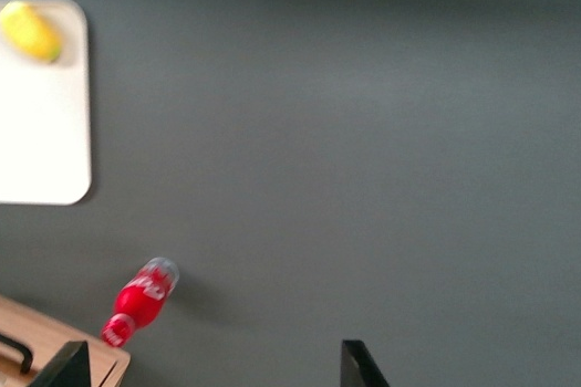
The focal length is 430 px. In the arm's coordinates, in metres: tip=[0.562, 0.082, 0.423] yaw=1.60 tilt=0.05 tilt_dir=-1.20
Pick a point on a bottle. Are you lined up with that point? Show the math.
Bottle: pixel (138, 301)
Where the gripper would land: (248, 193)
Error right in the image: about -0.124 m
Error up in the image: about -0.107 m
Image right, in the arm's axes = (cos(yaw), sin(yaw)) = (cos(1.60), sin(1.60)) = (-0.029, 1.000)
Image up, in the arm's axes = (-sin(yaw), cos(yaw)) = (-1.000, -0.029)
Move = error right * image right + error up * image up = -0.124 * (-0.029, 1.000) + (-0.107) * (-1.000, -0.029) = (0.111, -0.121) m
Target = tip + move = (0.562, 0.082) + (0.111, -0.121) = (0.673, -0.039) m
Length of the move = sqrt(0.111^2 + (-0.121)^2) = 0.164 m
Lined up (within 0.02 m)? 0.164 >= 0.02, so no
